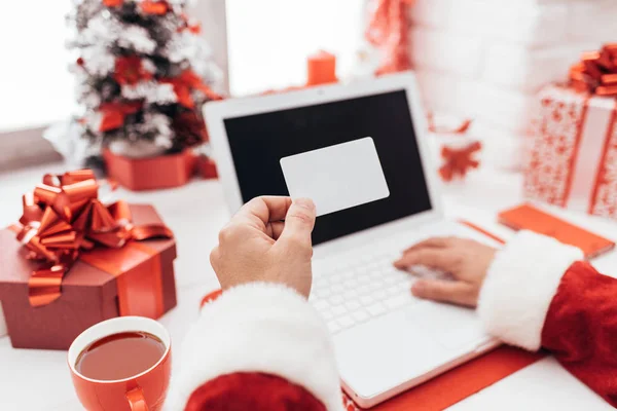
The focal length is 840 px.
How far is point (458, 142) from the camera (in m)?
1.257
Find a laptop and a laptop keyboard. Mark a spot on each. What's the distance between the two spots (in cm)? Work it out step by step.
Laptop: at (355, 221), depth ≈ 103.1 cm
Laptop keyboard: at (373, 279), depth ≈ 98.4 cm
Gap across the image ≈ 7.1 cm
Depth gap = 103.1 − 98.4 = 4.7 cm
Total distance = √(gap across the image² + depth gap²) = √(7.1² + 4.7²) = 8.5 cm
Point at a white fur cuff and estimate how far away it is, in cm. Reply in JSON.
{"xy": [523, 288], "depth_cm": 89.0}
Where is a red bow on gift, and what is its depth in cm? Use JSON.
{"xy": [72, 229], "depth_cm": 88.7}
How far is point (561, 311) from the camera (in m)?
0.866
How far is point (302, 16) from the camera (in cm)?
145.9
